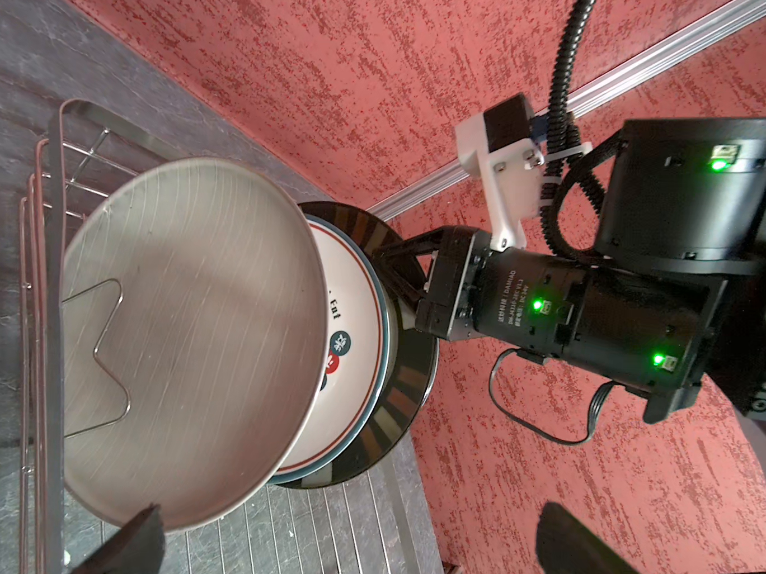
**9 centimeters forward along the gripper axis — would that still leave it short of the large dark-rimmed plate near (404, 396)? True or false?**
true

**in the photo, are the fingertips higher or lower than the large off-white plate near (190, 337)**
lower

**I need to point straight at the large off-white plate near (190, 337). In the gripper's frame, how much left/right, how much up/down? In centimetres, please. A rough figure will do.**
left by 9; down by 3

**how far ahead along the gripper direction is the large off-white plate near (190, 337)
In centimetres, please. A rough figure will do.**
14

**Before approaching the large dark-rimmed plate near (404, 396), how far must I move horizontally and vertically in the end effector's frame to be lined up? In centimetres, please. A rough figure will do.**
right by 4; down by 9

